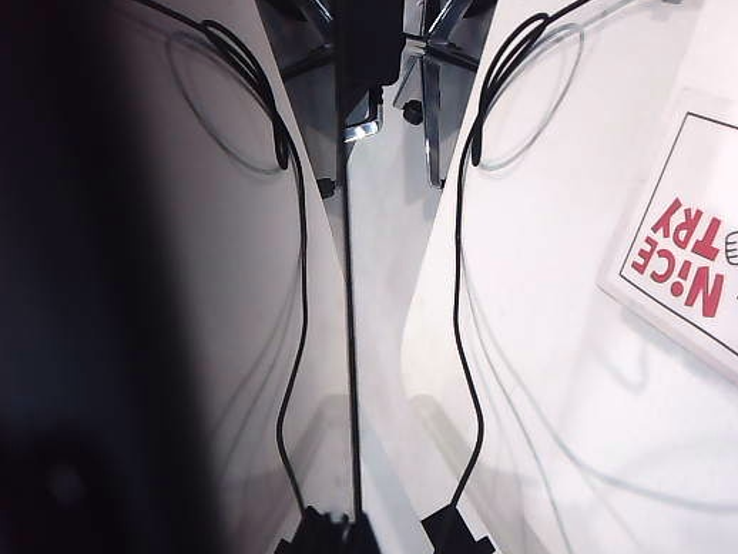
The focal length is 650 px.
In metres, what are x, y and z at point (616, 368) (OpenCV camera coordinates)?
(0.121, 0.045, 0.314)

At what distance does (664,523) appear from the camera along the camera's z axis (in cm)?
28.1

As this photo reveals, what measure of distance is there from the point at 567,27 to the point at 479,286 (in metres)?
0.167

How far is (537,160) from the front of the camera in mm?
389

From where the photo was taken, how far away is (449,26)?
193.7 centimetres

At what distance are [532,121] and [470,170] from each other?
0.072m

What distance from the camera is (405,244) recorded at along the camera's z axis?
7.299 feet

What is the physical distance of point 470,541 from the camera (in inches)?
16.90

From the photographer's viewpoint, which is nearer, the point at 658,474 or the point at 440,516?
the point at 658,474

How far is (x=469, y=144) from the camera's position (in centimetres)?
46.6

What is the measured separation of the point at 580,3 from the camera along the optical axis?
1.177 ft

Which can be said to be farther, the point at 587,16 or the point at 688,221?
the point at 587,16

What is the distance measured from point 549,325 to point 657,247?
0.096 metres

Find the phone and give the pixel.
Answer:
(136, 308)

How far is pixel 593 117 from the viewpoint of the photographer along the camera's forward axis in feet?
1.136

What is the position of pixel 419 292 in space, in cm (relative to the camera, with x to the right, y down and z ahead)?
(4.1, 1.3, 52.0)

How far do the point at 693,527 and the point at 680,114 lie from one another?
0.174 metres
